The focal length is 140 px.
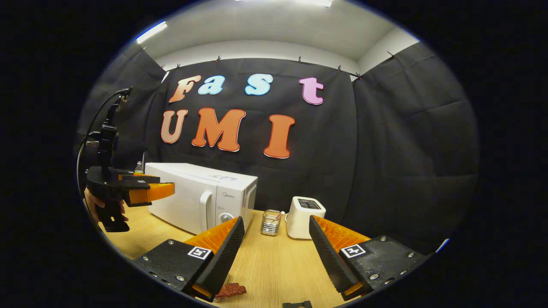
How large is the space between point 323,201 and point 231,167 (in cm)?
60.3

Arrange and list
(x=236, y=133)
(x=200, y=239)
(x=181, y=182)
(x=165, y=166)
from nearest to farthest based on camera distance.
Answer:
1. (x=200, y=239)
2. (x=181, y=182)
3. (x=165, y=166)
4. (x=236, y=133)

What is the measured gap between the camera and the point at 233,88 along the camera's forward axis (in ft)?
2.619

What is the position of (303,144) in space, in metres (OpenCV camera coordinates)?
(0.165, -0.088, 0.786)

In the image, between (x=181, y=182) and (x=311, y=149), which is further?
(x=311, y=149)

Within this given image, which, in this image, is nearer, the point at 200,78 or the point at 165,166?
the point at 165,166

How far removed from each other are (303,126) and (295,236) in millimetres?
665

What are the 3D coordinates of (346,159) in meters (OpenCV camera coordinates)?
(0.445, 0.016, 0.773)

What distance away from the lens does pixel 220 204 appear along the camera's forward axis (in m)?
0.332

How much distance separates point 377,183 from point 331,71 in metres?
1.021

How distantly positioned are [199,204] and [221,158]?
0.477 metres

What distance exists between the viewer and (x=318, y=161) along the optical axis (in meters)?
0.779

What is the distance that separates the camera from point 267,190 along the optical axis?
2.519 ft

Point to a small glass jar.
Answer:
[271,222]

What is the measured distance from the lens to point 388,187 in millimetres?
502

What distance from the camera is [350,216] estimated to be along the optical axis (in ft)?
2.189

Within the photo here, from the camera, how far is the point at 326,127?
0.793m

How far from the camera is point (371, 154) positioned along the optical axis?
66.1 centimetres

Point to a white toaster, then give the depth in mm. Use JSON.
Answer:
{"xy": [305, 211], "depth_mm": 432}

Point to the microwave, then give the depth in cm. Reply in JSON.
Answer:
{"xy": [192, 192], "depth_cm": 33.5}
